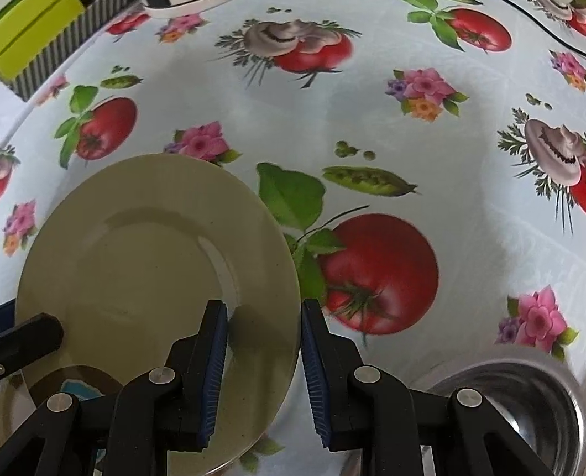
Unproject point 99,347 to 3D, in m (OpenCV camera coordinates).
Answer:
(-0.087, 0.052, 0.132)

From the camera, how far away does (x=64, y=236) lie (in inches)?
5.57

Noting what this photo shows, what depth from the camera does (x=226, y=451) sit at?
10.7cm

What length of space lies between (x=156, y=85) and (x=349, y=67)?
16.4cm

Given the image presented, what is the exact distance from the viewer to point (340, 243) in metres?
0.188

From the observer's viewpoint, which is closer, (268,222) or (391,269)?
(268,222)

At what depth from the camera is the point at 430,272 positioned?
0.575 ft

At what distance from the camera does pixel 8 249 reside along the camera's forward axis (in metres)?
0.226

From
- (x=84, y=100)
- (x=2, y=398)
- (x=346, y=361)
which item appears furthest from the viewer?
(x=84, y=100)

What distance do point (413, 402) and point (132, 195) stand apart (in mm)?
137

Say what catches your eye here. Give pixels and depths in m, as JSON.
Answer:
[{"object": "beige plate", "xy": [155, 266], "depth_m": 0.138}]

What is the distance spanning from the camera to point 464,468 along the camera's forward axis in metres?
0.051

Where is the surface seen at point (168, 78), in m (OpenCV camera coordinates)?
(-0.105, -0.139, 0.257)

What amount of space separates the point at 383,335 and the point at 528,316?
0.089 meters

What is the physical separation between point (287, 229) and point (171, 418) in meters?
0.139

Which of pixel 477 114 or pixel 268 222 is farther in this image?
pixel 477 114

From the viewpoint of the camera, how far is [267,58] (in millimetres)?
247

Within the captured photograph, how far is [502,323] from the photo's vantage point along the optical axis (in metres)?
0.160
